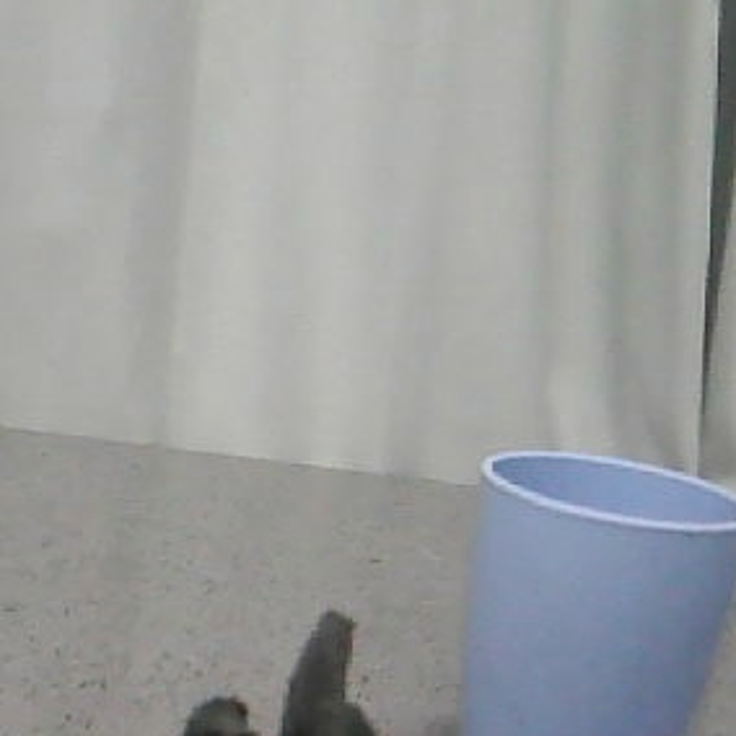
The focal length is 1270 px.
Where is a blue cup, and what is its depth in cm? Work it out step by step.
Position in the image: (610, 561)
Endpoints: (469, 619), (700, 689)
Apparent size = √((700 - 469)² + (689 - 619)²) = 241 px
Real size ≈ 6.7 cm
Distance from the camera = focal length · real size / apparent size = 1270 · 6.7 / 241 = 35.3 cm
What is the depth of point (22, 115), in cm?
73.1
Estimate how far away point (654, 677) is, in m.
0.348
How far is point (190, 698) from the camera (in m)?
0.446
